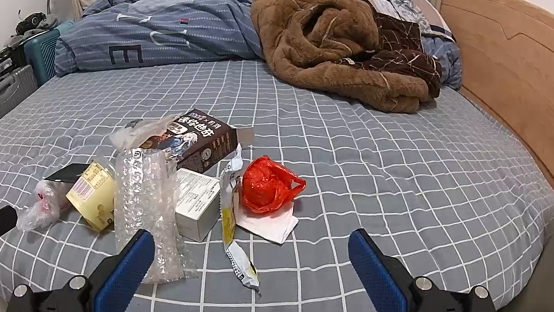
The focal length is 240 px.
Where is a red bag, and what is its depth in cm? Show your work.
Pixel: (266, 180)
Opposite edges: (252, 211), (283, 166)
Apparent size = √((283 - 252)² + (211 - 166)²) = 55 px
Real size ≈ 6.6 cm
Depth = focal length · real size / apparent size = 240 · 6.6 / 55 = 28.8 cm
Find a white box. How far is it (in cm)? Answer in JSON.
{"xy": [197, 194], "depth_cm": 26.7}
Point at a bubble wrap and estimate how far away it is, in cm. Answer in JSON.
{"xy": [145, 187], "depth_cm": 22.8}
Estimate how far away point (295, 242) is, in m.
0.263
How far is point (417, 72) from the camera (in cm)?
52.9
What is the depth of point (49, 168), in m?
0.337
